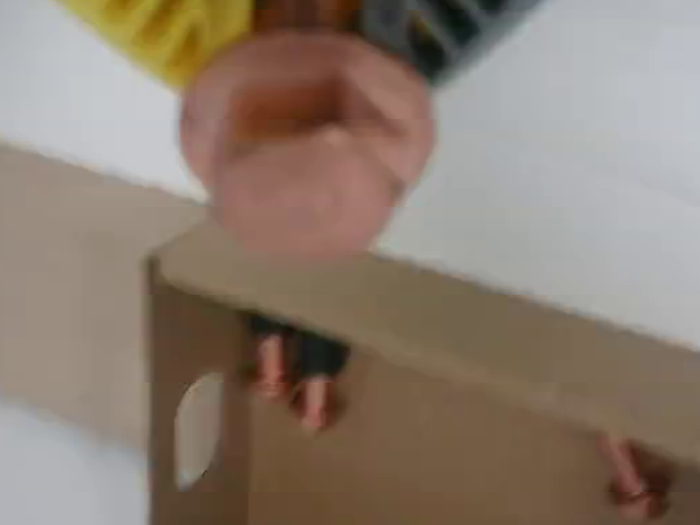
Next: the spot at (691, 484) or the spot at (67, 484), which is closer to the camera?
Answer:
The spot at (691, 484).
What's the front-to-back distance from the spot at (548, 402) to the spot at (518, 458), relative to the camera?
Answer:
Approximately 6.8cm.
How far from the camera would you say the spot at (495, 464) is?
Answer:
Approximately 26.9cm.
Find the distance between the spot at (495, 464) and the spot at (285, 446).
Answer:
Approximately 9.4cm.
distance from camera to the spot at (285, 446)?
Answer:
Approximately 29.4cm.
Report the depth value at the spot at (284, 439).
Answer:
Approximately 29.3cm.
